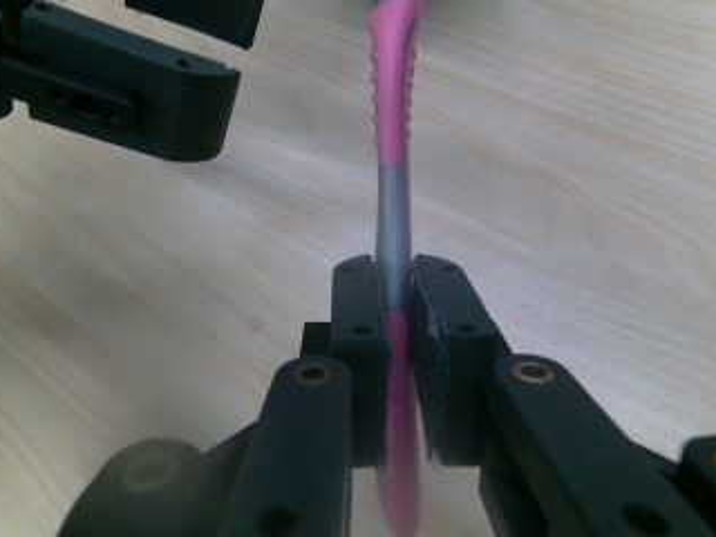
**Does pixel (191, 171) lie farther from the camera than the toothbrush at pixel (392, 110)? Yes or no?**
Yes.

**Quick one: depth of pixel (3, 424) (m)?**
0.198 metres.

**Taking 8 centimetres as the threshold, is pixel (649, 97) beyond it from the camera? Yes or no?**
Yes.

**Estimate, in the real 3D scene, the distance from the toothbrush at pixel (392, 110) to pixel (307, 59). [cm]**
17.8 centimetres.

